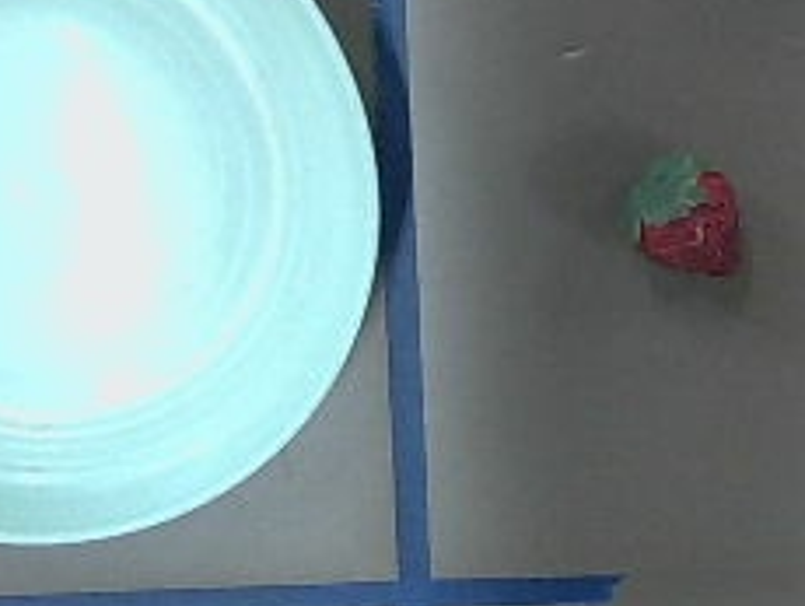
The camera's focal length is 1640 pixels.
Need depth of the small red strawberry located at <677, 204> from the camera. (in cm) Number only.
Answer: 45.9
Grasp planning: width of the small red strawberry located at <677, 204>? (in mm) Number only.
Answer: 30
